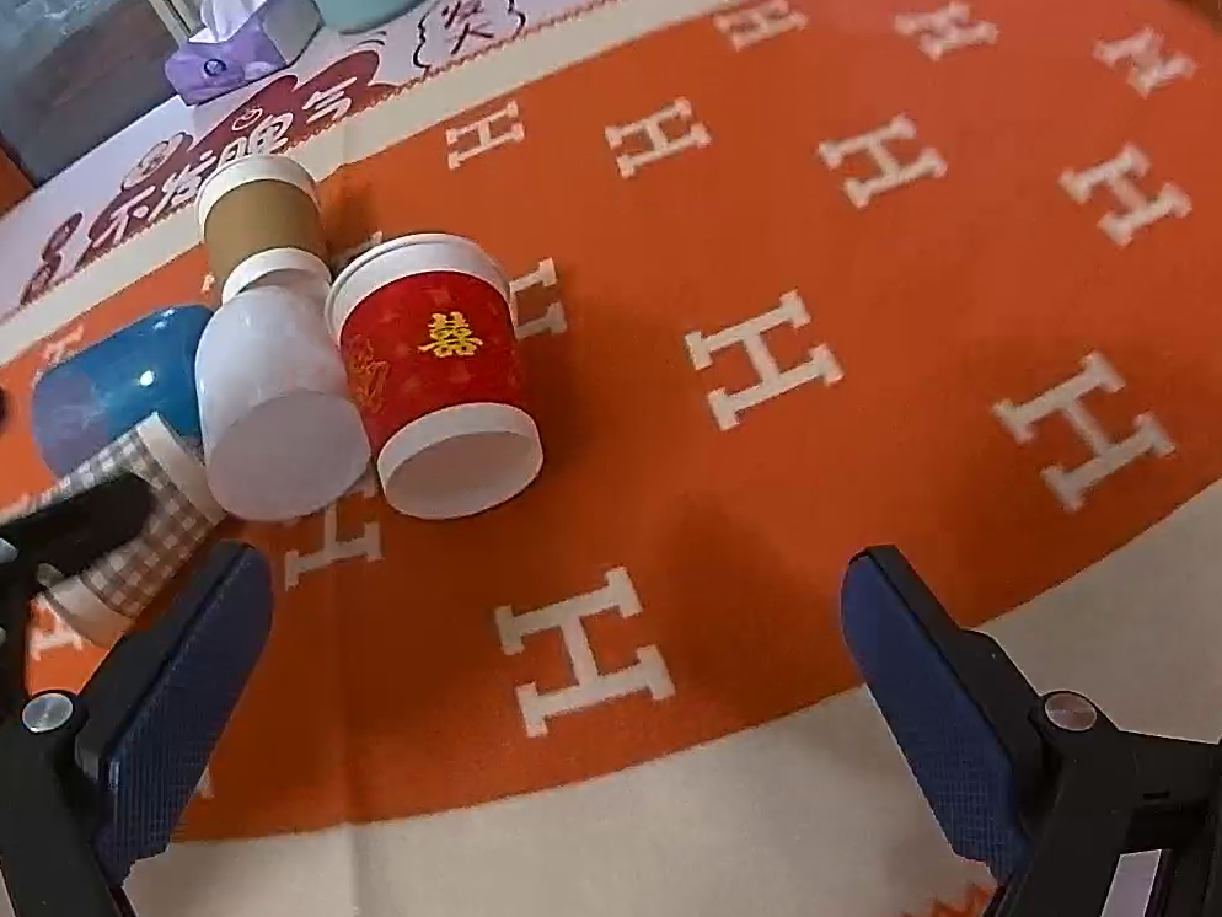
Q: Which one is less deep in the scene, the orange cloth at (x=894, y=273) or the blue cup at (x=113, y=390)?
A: The closer one is the orange cloth.
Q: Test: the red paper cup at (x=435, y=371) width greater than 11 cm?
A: No
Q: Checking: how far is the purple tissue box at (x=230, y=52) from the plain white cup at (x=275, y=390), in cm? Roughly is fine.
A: approx 52 cm
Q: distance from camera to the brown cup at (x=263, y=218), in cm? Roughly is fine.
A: The depth is 34 cm.
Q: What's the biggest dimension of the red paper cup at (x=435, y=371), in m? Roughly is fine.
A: It's about 0.10 m long.
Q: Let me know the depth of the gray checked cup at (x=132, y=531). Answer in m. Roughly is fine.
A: Depth: 0.16 m.
